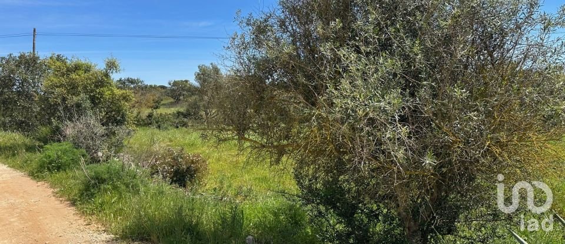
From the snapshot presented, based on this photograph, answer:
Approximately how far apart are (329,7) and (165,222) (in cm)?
387

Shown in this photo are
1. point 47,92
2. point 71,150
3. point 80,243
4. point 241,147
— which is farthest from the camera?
point 47,92

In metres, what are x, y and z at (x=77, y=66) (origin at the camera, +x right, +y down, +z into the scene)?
(-7.27, -1.96, 13.16)

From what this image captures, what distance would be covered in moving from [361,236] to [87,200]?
5.33m

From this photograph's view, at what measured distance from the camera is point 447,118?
2889mm

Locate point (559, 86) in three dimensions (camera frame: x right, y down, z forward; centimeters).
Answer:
(216, -28, 289)

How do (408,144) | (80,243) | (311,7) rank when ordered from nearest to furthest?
(408,144) → (311,7) → (80,243)

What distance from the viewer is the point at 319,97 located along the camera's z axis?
303 cm

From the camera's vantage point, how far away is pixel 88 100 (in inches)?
480

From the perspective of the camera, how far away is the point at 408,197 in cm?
328

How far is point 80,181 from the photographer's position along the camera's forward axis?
293 inches

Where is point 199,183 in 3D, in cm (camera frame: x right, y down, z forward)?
(-229, 171, 1029)

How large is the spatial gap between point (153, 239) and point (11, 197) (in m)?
4.49

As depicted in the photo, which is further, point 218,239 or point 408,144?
point 218,239

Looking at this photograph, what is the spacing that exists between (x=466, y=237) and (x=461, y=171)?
1207 mm

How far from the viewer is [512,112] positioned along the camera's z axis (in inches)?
114

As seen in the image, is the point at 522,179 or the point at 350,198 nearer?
the point at 522,179

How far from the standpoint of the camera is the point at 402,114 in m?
2.83

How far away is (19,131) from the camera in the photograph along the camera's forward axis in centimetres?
1423

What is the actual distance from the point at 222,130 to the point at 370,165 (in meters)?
1.68

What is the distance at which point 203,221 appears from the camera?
552 centimetres

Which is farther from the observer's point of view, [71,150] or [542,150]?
[71,150]

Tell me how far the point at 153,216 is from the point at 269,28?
3607 millimetres
